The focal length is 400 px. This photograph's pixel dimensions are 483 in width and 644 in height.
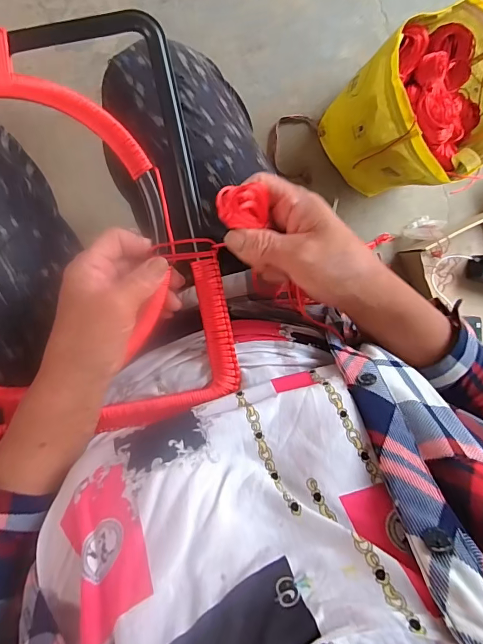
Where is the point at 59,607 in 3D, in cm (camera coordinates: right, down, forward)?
(-10.4, 15.8, 24.4)

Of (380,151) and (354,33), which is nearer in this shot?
(380,151)

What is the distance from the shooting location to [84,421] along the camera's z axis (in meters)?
0.311

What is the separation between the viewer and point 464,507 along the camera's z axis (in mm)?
233

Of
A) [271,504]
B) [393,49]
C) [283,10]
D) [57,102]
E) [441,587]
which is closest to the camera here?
[441,587]

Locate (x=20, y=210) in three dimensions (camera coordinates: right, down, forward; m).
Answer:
(-0.208, -0.106, 0.347)

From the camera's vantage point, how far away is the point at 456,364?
0.336 metres

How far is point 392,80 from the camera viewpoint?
0.556 m

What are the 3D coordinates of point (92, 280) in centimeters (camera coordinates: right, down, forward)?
(-11.1, -3.2, 28.5)

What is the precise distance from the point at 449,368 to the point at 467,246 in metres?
0.657

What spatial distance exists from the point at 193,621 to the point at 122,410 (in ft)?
0.533

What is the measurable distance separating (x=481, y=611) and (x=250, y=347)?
0.199m

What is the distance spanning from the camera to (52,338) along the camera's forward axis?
0.283 meters

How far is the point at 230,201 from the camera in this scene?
284mm

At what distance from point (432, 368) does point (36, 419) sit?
0.298 metres

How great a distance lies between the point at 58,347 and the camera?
279mm

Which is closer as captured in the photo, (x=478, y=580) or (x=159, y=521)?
(x=478, y=580)

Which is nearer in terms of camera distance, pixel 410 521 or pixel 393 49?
pixel 410 521

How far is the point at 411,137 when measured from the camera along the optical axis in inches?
22.72

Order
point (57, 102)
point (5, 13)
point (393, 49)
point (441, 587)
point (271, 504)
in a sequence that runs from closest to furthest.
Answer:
1. point (441, 587)
2. point (271, 504)
3. point (57, 102)
4. point (393, 49)
5. point (5, 13)

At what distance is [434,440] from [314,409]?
71 millimetres

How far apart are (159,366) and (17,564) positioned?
16.3 cm

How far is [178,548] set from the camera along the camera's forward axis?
23.7 centimetres
